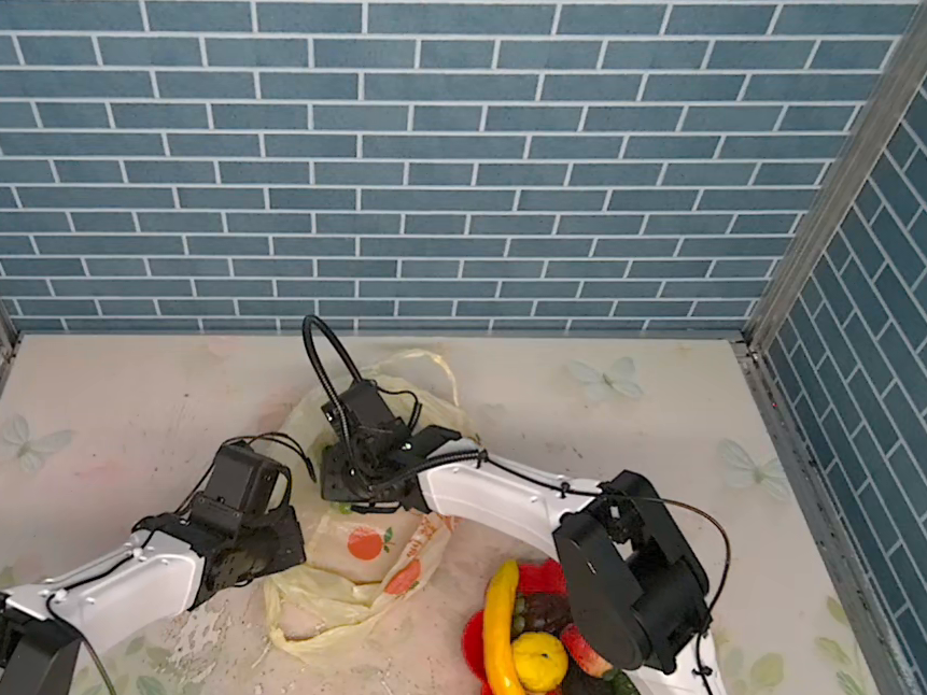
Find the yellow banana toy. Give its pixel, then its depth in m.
(499, 606), 0.872 m
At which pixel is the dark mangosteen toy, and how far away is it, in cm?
(534, 612), 89.0 cm
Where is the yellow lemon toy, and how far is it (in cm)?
(541, 661), 84.4 cm
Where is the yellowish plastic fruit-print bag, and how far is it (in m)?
(359, 569), 0.982 m
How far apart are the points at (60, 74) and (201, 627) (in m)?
0.68
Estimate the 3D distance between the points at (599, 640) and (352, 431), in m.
0.32
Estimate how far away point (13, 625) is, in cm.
49.6
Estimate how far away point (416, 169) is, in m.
1.04
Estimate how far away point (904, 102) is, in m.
0.95
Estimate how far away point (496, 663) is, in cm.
84.2
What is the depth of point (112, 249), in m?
1.14
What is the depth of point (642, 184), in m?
1.06
